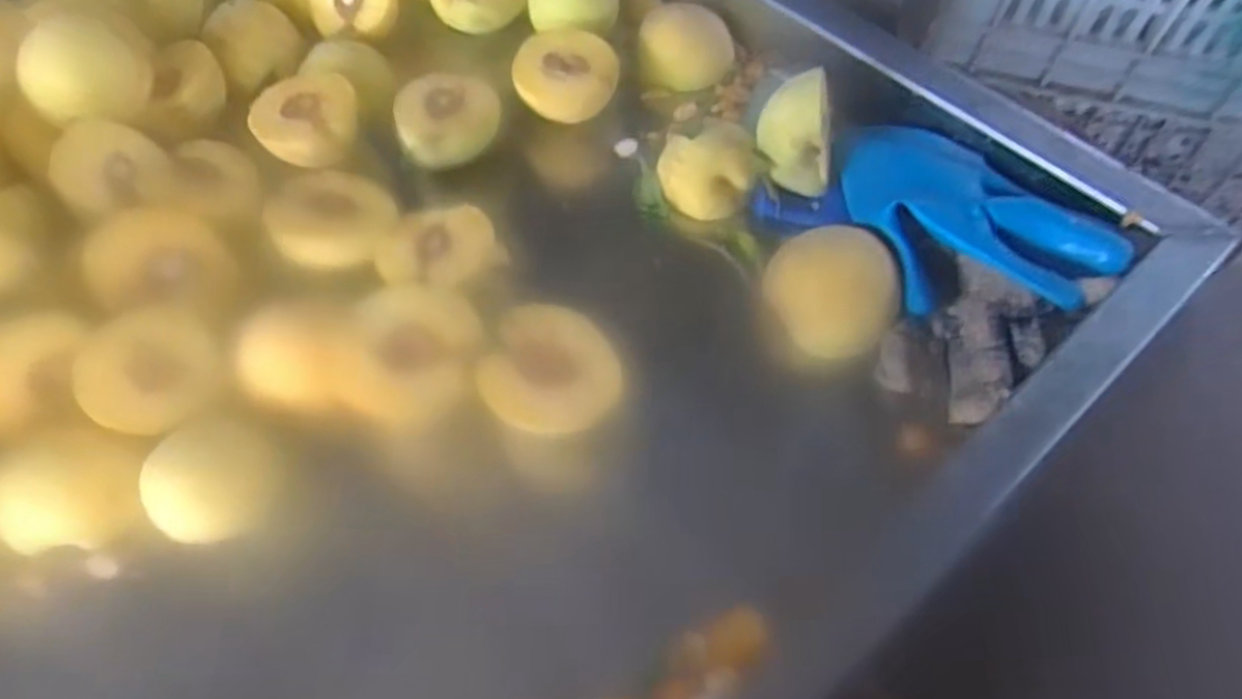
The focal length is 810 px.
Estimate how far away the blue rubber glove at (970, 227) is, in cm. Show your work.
Edges: (752, 203), (1133, 258)
Physical span: about 21.0 cm
Span in the image = sqrt((1133 - 752)^2 + (258 - 203)^2) = 385 px
Depth = focal length * physical span / span in the image = 810 * 21.0 / 385 = 44.2 cm
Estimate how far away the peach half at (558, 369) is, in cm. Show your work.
Edges: (476, 369), (622, 369)
Physical span: about 7.4 cm
Span in the image = 622 - 476 = 146 px
Depth = focal length * physical span / span in the image = 810 * 7.4 / 146 = 41.1 cm
